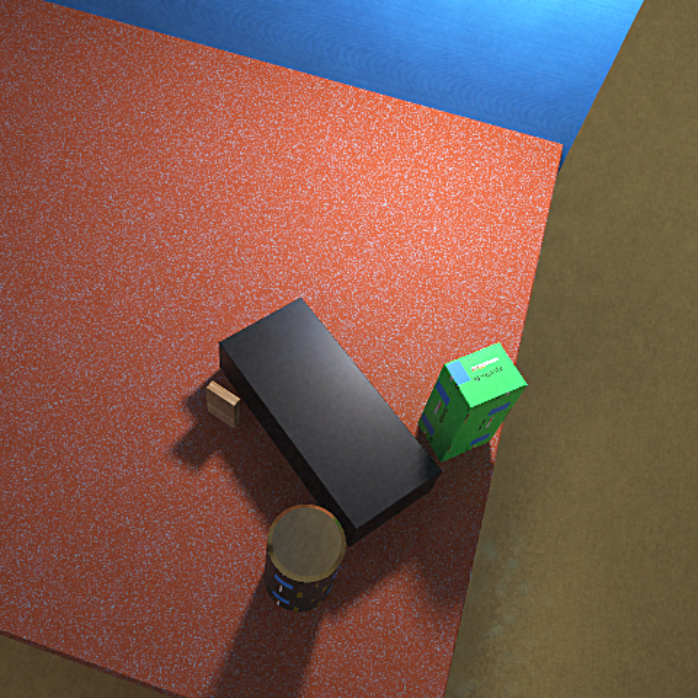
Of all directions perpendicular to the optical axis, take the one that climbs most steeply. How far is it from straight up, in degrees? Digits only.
59

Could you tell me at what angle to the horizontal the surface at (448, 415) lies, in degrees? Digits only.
90

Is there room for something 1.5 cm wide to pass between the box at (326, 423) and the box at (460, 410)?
Yes

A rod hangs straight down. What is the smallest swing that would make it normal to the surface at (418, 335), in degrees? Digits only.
0

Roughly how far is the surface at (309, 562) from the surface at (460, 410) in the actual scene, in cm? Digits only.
20.6

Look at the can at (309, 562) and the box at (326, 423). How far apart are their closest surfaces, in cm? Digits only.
2.6

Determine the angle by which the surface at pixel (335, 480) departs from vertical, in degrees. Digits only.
90

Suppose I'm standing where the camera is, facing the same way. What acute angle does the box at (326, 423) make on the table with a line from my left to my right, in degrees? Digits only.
53

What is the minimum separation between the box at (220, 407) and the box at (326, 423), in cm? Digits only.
1.6

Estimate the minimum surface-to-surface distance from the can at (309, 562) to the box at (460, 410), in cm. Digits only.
15.9

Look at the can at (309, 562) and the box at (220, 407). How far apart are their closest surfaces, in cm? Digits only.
13.5

